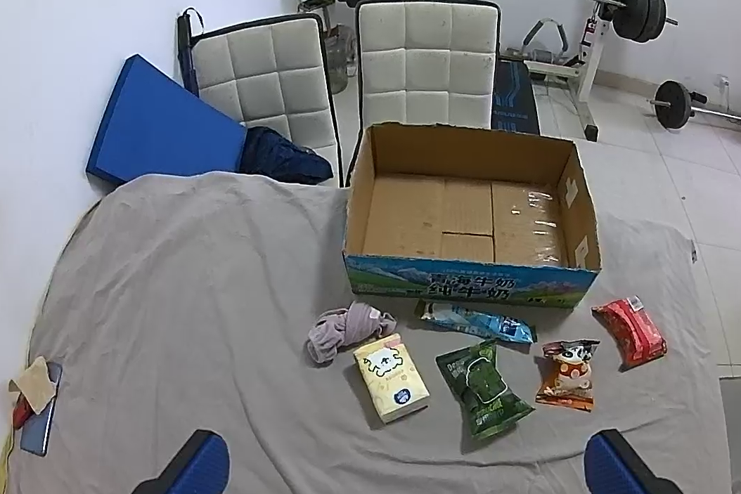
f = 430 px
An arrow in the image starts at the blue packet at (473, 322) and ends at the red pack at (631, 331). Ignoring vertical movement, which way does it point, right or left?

Right.

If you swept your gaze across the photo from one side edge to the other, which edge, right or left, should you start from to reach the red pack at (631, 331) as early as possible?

Right.

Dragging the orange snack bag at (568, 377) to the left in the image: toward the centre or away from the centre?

Toward the centre.

